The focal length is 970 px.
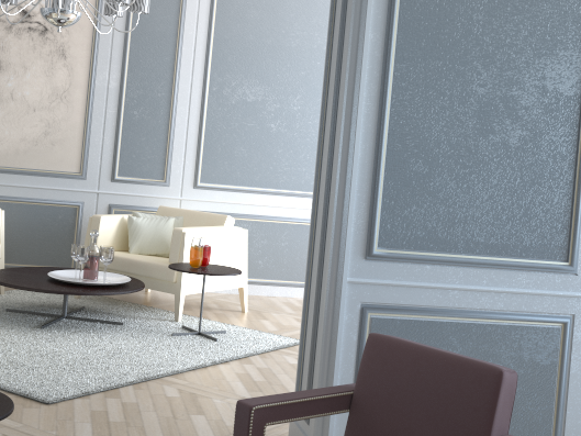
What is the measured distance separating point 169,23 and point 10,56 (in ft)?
3.71

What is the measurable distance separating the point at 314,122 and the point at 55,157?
1883 millimetres

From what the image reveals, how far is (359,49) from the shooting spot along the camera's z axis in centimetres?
342

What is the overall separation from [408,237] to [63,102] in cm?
388

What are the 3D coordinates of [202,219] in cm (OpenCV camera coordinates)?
(-58, 0, 644)

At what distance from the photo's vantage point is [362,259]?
3.49 metres

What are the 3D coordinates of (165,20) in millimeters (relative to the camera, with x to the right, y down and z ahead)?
(-893, -1407, 6827)

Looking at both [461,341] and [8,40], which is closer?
[461,341]

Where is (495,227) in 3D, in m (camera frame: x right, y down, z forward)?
(0.75, 0.03, 3.59)

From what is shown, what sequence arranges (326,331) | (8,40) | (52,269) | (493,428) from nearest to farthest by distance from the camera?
(493,428) < (326,331) < (52,269) < (8,40)

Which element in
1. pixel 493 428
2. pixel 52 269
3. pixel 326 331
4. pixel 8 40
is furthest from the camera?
pixel 8 40

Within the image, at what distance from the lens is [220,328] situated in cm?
575

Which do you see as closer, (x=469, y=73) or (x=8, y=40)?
(x=469, y=73)

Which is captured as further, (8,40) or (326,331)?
(8,40)

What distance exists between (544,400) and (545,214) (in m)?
0.69

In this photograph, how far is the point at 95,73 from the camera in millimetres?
6748

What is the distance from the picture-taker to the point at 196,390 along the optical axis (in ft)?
14.4

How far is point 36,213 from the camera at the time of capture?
6.76 m

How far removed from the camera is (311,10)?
23.2 feet

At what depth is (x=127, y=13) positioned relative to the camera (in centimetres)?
676

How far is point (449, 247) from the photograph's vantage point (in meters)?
3.56

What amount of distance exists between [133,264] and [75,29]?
182cm

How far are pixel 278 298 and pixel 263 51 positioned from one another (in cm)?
180
